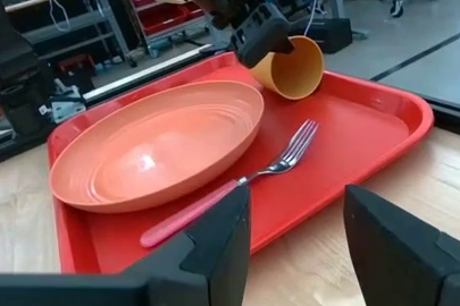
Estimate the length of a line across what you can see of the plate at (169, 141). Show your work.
Actual size ≈ 23.2 cm
Edge pixels: (53, 194), (263, 104)
Size in pixels = √((263 − 53)² + (194 − 104)²) = 228 px
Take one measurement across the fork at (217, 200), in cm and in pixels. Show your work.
Actual size ≈ 19.0 cm
Edge pixels: (149, 247), (314, 134)
Size in pixels = √((314 − 149)² + (247 − 134)²) = 200 px
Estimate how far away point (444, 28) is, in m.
2.883
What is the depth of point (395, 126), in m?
0.367
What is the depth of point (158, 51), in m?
4.183
